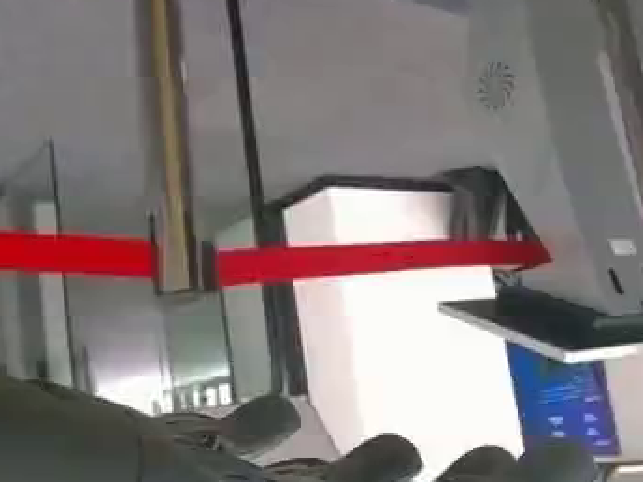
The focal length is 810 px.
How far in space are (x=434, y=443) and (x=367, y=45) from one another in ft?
6.38

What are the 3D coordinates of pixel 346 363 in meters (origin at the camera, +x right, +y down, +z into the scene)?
(0.117, 0.535, 3.517)

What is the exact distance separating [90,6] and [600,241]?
1.35 m

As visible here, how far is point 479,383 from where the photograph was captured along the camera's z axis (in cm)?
385.9

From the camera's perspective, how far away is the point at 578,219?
4.401 ft

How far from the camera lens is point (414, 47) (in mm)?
2470

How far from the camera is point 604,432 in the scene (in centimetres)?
825.2

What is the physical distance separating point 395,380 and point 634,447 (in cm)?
548.8

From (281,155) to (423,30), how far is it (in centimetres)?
101.0

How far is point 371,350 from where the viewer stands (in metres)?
3.53

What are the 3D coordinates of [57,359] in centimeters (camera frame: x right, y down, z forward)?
(-98.5, 45.0, 313.3)

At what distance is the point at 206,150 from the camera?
10.034 ft

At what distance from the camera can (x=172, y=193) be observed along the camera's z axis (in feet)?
3.33

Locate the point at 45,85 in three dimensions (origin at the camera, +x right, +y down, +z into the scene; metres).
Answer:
(-0.773, -0.441, 2.384)

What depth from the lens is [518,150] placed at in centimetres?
144.3

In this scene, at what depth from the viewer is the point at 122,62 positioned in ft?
7.58
